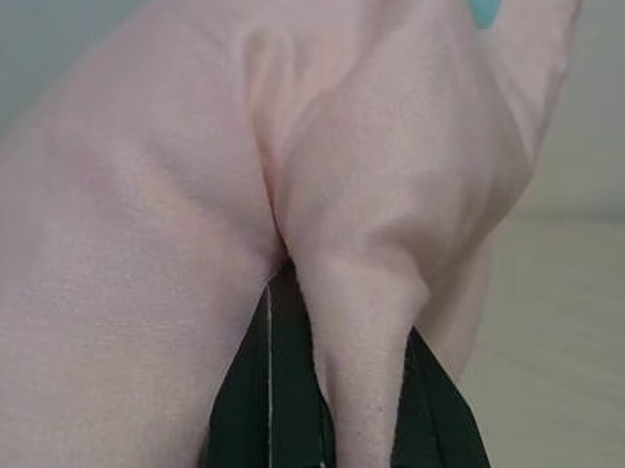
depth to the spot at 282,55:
12.0 cm.
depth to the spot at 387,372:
7.5 cm.
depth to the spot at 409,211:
9.3 cm.
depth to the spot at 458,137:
10.8 cm.
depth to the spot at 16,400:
8.2 cm.
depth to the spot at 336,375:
7.6 cm.
